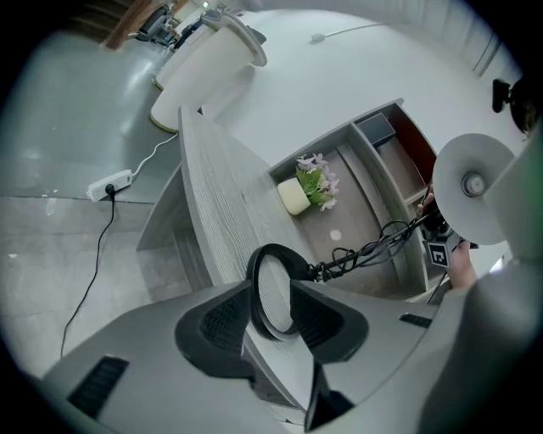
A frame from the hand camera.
Which object lies further away from the lens, the surface at (302, 251) or the surface at (245, 217)? Answer in a sentence. As for the surface at (302, 251) and the surface at (245, 217), the farther away is the surface at (302, 251).
Find the distance between the surface at (213, 147) and the camera. No need to be exact. Answer in a sentence. From the look of it, the surface at (213, 147) is 203 millimeters from the camera.
What depth does the camera see the surface at (271, 285) at? No need to be exact. Answer in a sentence. Relative to the camera, the surface at (271, 285) sits at a depth of 174 millimeters.
If you stretched a string from the surface at (223, 211) straight to the surface at (213, 147), how long would it be? No need to be exact. Answer in a sentence. The actual distance between the surface at (223, 211) and the surface at (213, 147) is close to 134 millimeters.
Is the surface at (346, 147) in front of the surface at (283, 147), as seen from the camera? Return a boolean. True
Tell me how far into the scene the surface at (223, 211) sits, measured from the camera. No need to be exact. Answer in a sentence. In this image, the depth of the surface at (223, 211) is roughly 161 millimeters.
